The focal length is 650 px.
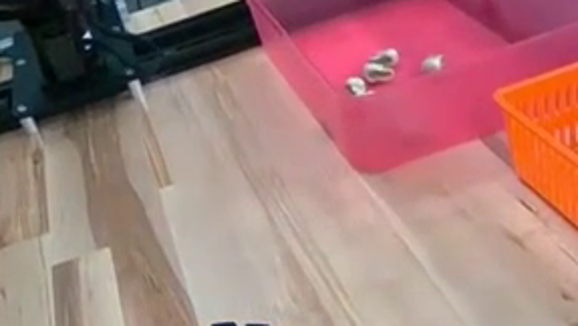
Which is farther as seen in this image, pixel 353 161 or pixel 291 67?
pixel 291 67

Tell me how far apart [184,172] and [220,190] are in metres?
0.042

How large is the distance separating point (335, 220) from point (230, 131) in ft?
0.477

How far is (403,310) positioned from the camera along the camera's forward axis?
1.199ft

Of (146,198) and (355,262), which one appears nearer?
(355,262)

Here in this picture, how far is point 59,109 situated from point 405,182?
0.335m

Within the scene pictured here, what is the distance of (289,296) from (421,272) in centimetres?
7.7

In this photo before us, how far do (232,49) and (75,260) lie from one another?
289 millimetres

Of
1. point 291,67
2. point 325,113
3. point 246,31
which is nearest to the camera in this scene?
point 325,113

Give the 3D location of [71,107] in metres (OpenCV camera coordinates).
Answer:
(-0.206, -0.053, 0.606)

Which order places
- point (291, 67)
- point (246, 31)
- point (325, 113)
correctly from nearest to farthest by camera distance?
point (325, 113)
point (291, 67)
point (246, 31)

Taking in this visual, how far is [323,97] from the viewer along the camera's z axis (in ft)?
1.560

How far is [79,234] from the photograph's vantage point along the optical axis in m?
0.461

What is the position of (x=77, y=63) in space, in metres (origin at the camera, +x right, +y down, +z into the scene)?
(-0.200, -0.095, 0.610)

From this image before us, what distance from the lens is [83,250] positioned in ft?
1.468

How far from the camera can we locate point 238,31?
25.88 inches

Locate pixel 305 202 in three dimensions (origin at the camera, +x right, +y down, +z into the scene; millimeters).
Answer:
(10, 27, 451)

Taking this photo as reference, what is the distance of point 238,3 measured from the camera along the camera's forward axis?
69.5cm

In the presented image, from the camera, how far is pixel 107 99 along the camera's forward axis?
61.9 centimetres

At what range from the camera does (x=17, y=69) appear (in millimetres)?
650

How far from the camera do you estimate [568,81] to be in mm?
427

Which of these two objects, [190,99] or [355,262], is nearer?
[355,262]

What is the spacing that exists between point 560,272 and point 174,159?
28.5 centimetres
